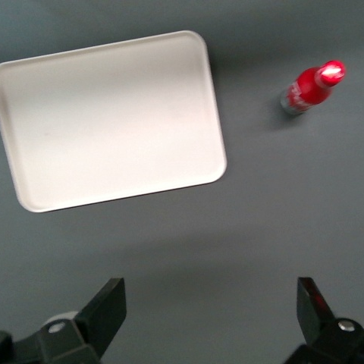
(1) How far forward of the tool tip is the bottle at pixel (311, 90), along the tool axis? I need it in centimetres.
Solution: For the fingertips to be even with the bottle at pixel (311, 90), the arm must advance 25.7 cm.
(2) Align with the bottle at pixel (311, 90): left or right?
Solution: To grasp the bottle at pixel (311, 90), the jaws have to slide right.
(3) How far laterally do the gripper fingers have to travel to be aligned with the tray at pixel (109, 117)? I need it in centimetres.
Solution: The off-center distance of the tray at pixel (109, 117) from the gripper centerline is 20.0 cm left.
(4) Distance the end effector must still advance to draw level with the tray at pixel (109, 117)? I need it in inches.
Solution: Projected onto the approach axis, the distance from the fingertips to the tray at pixel (109, 117) comes to 15.0 in.
